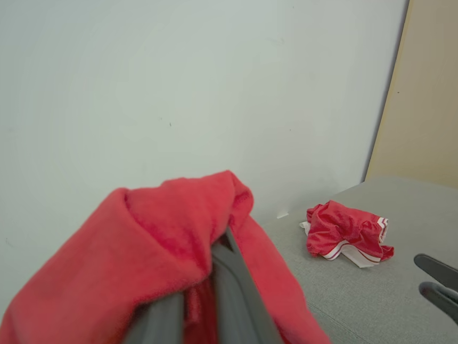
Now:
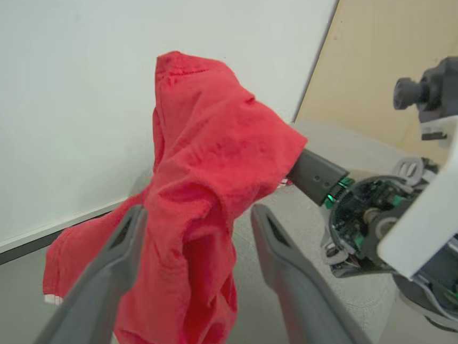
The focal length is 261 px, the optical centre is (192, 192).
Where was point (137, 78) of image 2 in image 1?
[217, 154]
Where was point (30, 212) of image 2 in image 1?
hidden
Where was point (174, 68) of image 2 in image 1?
moved
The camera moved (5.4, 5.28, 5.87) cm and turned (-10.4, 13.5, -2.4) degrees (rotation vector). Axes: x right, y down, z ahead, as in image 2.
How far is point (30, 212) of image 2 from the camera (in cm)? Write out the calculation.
In image 1: hidden, so can't triangulate
Depth by eye: about 67.7 cm
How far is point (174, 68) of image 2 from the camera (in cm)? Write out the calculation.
In image 1: it moved, so can't triangulate
Depth by eye: about 18.9 cm
